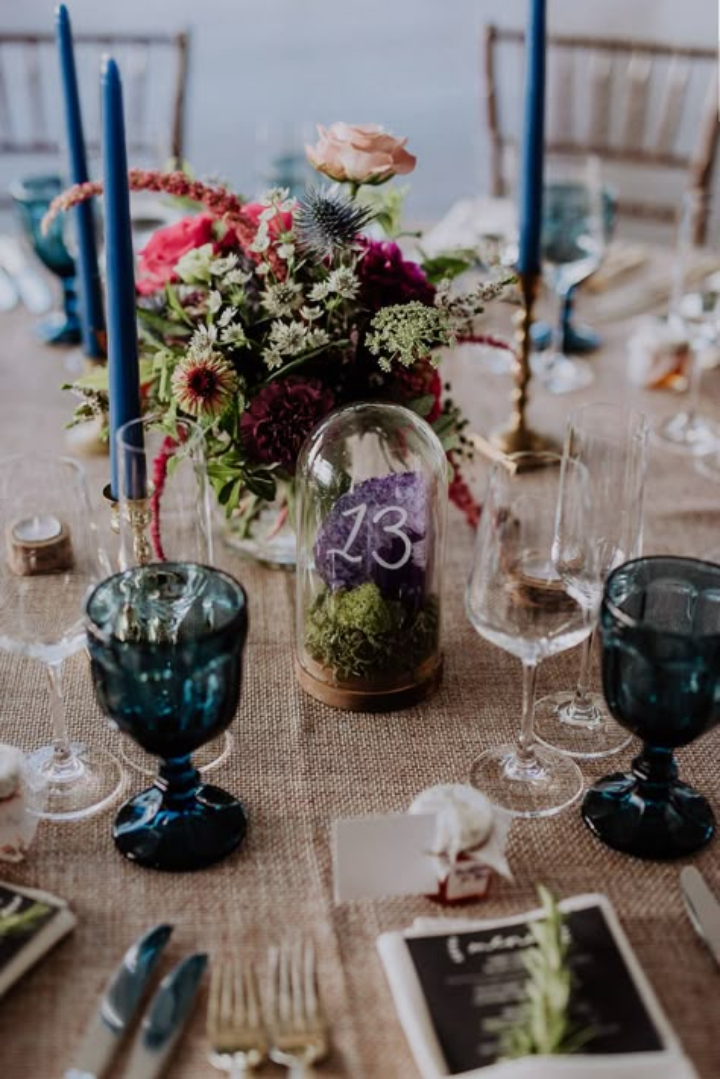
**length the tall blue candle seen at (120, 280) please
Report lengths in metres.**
0.255

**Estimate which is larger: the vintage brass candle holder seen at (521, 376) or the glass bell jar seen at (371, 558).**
glass bell jar

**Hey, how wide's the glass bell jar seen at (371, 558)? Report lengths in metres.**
0.089

